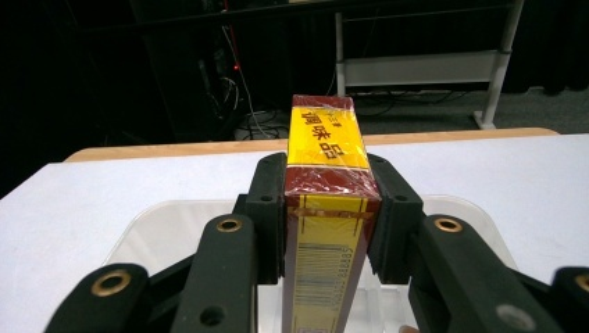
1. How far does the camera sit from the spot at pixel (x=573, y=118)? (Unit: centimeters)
Approximately 163.1 cm.
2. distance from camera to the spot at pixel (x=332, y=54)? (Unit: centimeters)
Approximately 174.6 cm.
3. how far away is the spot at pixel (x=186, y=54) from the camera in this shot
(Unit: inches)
Approximately 55.5 in.
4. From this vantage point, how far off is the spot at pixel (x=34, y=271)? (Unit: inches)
Approximately 12.4 in.
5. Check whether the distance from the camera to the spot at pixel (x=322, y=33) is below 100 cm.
No.
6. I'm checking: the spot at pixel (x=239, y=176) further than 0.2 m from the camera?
Yes.
